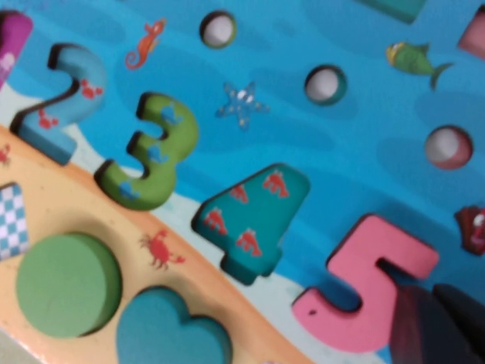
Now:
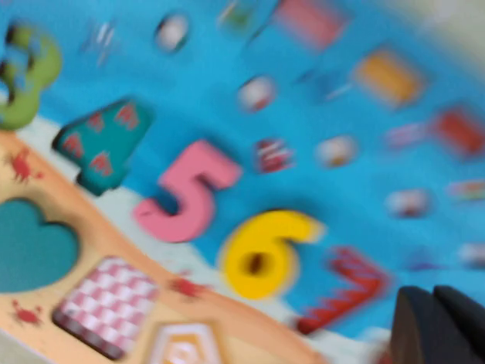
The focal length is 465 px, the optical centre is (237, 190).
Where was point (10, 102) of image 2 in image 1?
[145, 176]
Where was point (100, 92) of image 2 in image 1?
[244, 158]
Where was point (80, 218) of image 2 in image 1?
[228, 311]
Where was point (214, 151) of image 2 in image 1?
[397, 226]
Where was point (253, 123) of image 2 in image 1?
[451, 183]
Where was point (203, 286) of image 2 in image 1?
out of view
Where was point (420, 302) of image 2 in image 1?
on the gripper
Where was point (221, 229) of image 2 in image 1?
hidden
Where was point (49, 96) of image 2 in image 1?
[186, 167]
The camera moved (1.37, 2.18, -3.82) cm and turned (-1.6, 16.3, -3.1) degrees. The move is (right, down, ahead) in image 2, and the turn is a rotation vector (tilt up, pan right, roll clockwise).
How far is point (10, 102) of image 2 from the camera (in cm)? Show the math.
Same point in image 1: (145, 176)
Lens distortion: small
Without the rotation = (145, 176) rotated by (1.6, -16.3, 3.1) degrees = (-4, 151)
Shift in y = 151 − 102 = 49 px
Pixels from centre = 151 − 190 = -39 px
Depth = (focal length × move down − pixels from centre × move ahead) / shift = (465 × 2.18 − (-39) × (-3.82)) / 49 = (1013.7 − 148.98) / 49 = 864.72 / 49 = 17.6 cm
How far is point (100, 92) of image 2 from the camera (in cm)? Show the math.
Same point in image 1: (244, 158)
Lens distortion: small
Without the rotation = (244, 158) rotated by (1.6, -16.3, 3.1) degrees = (111, 140)
Shift in y = 140 − 92 = 48 px
Pixels from centre = 140 − 190 = -50 px
Depth = (focal length × move down − pixels from centre × move ahead) / shift = (465 × 2.18 − (-50) × (-3.82)) / 48 = (1013.7 − 191) / 48 = 822.7 / 48 = 17.1 cm
